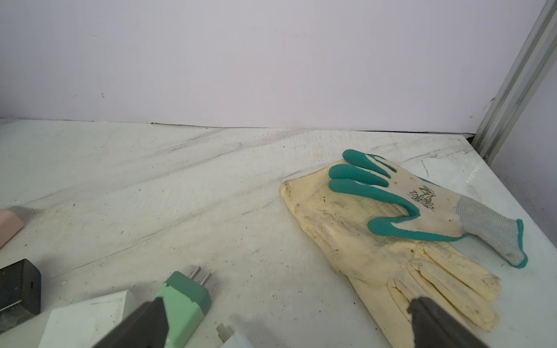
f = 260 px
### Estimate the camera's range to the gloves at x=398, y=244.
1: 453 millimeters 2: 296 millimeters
2

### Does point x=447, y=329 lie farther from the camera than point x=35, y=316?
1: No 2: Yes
1

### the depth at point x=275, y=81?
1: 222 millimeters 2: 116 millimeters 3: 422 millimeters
3

